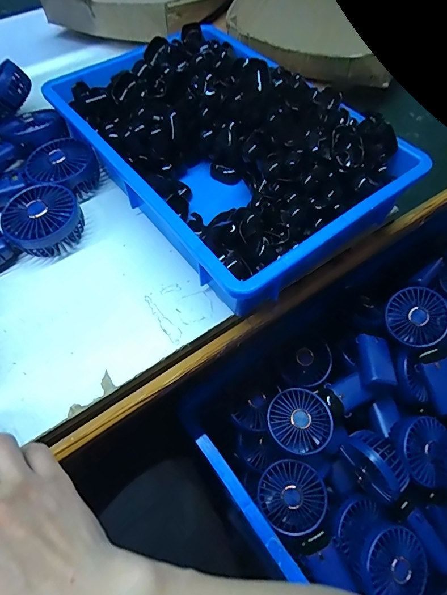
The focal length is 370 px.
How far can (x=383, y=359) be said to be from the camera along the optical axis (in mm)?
545

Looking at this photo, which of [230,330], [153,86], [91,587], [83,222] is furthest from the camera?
[153,86]

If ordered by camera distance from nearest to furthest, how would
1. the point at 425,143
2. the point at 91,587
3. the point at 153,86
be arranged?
the point at 91,587 < the point at 153,86 < the point at 425,143

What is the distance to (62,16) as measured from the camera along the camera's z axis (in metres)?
0.731

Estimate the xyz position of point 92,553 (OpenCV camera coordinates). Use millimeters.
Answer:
(-75, 147, 213)

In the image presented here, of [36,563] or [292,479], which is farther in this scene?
[292,479]

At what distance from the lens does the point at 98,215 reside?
491 millimetres

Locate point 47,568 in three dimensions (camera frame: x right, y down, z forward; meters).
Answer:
(-0.094, 0.145, 0.198)

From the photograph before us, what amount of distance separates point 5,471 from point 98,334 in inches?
6.92

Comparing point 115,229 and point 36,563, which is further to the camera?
point 115,229

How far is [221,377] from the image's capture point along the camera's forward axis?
556 mm

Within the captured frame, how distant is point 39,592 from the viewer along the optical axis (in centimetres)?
18.8

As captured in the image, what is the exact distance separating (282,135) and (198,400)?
0.373m

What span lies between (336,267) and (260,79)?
0.258 metres

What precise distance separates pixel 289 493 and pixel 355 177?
0.394m

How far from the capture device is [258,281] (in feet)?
1.090

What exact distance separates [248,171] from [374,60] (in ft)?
1.013

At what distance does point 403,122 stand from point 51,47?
0.714 m

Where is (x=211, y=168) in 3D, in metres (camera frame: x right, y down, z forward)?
(-0.017, -0.179, 0.516)

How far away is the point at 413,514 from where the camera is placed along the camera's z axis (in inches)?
18.15

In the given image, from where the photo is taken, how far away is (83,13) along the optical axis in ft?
2.243

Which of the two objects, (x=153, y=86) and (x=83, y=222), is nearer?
(x=83, y=222)

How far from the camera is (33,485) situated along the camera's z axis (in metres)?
0.230
